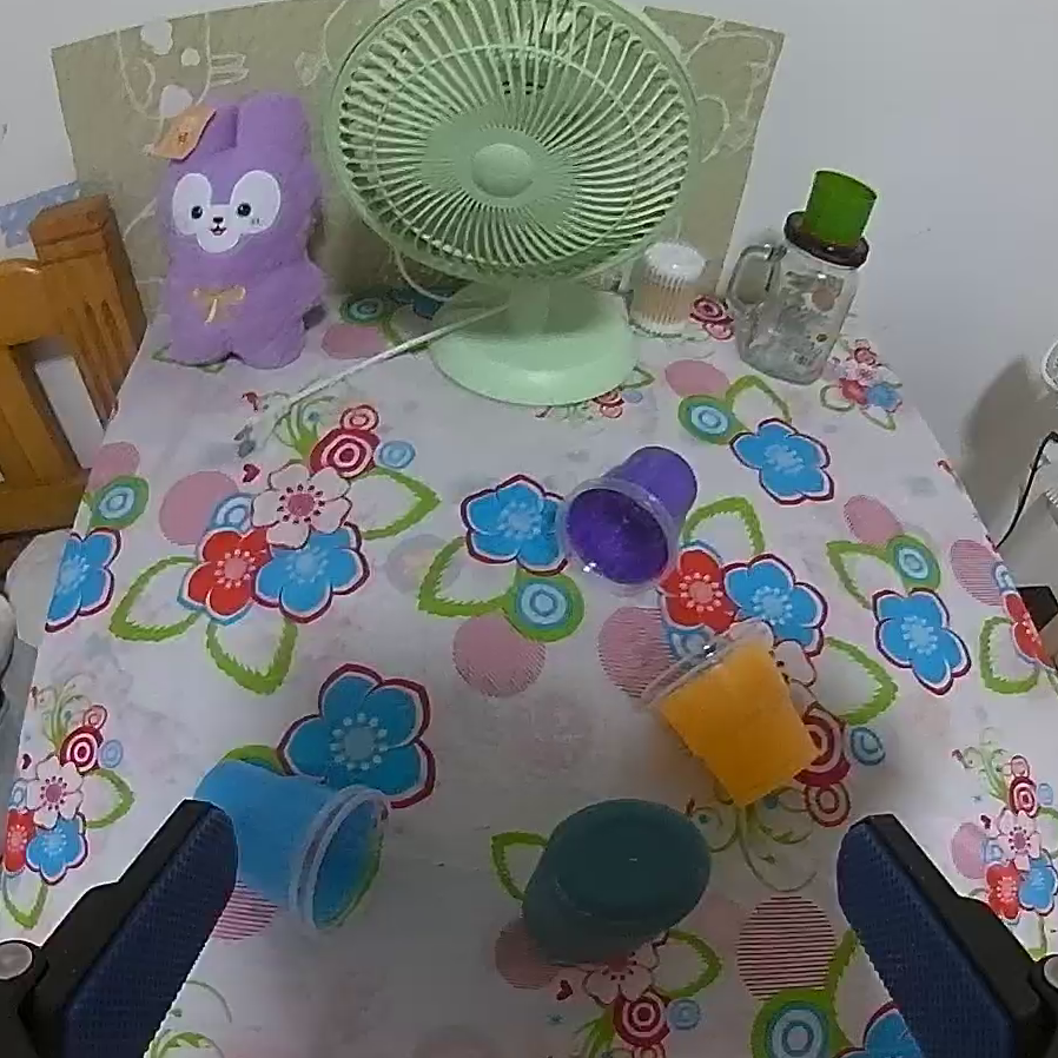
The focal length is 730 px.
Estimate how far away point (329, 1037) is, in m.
0.294
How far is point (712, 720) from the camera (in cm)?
35.6
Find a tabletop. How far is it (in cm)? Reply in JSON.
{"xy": [338, 1029], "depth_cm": 29.7}
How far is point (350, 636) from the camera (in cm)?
42.0
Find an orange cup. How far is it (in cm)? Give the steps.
Location: (733, 716)
Edges: (698, 760), (790, 691)
Size in the image = sqrt((790 - 698)^2 + (760 - 691)^2) = 115 px
Real size: about 6.0 cm
Depth = focal length * real size / size in the image = 730 * 6.0 / 115 = 38.1 cm
